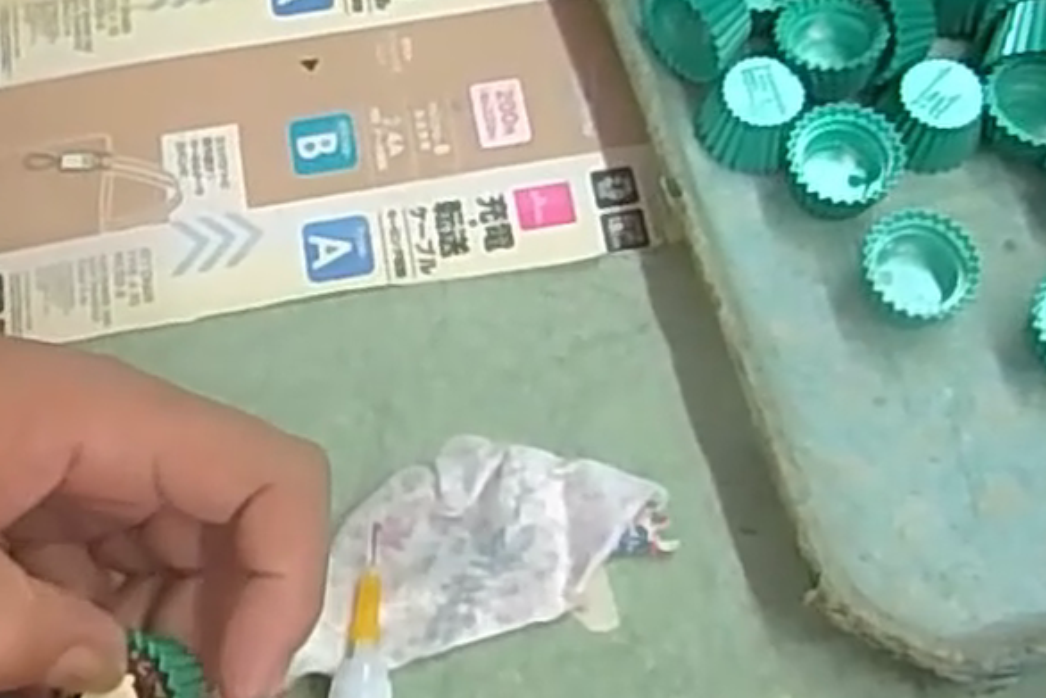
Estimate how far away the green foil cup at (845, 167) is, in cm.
36.7
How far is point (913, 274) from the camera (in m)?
0.348
